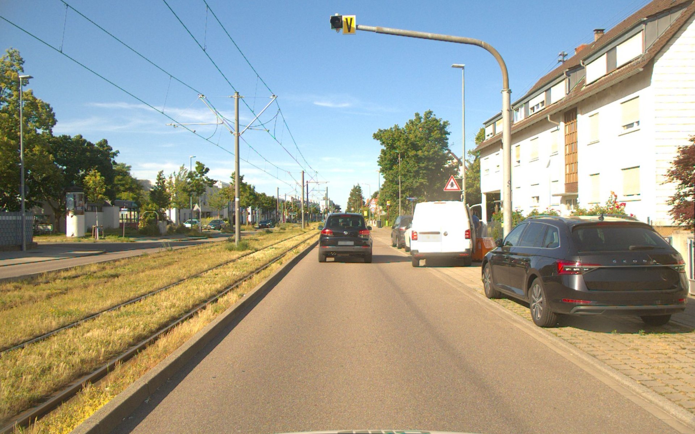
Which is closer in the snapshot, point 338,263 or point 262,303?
point 262,303

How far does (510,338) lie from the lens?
734cm

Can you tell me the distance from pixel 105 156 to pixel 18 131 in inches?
379

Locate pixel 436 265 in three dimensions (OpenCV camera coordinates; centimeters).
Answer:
(256, 153, 1802)

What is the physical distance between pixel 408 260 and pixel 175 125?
1418 centimetres

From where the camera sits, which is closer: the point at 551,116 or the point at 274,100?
the point at 274,100

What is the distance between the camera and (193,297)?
11.2 m

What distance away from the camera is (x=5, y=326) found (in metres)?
8.37

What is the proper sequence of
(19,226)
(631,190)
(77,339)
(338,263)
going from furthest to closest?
(19,226) → (631,190) → (338,263) → (77,339)

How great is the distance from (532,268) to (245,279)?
8701 millimetres

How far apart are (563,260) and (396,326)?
2380 mm

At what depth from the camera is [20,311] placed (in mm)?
9666

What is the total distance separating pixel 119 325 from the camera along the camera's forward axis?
8.17 metres

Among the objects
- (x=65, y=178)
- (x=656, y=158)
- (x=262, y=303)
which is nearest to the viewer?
(x=262, y=303)

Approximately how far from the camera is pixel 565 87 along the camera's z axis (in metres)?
32.3

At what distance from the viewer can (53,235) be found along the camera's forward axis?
171 feet

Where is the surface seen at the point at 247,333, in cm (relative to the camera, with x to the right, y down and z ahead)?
(-138, 149, 759)

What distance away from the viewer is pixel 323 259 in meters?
19.5

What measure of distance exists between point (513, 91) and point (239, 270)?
340 inches

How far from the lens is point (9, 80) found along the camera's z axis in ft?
152

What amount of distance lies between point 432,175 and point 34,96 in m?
39.2

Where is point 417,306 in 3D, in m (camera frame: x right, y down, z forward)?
(1.09, 1.51, 9.95)

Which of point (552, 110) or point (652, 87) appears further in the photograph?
point (552, 110)
